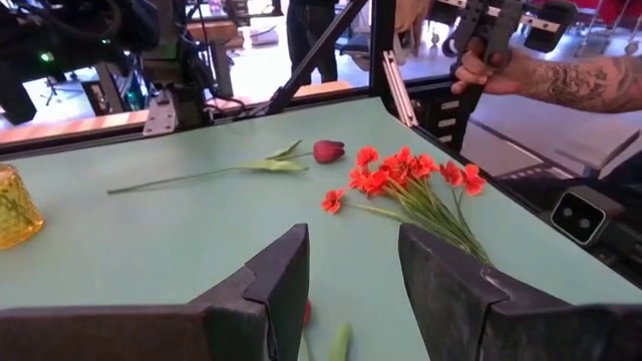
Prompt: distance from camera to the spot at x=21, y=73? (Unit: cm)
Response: 31.9 cm

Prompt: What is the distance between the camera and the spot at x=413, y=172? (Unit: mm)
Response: 407 mm

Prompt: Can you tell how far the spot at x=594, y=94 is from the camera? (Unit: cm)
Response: 49.8 cm

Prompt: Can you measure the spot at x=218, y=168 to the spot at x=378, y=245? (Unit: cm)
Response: 26.6 cm

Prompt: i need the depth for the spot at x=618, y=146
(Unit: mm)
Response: 677 mm

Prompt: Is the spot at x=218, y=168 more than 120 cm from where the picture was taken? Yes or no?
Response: no

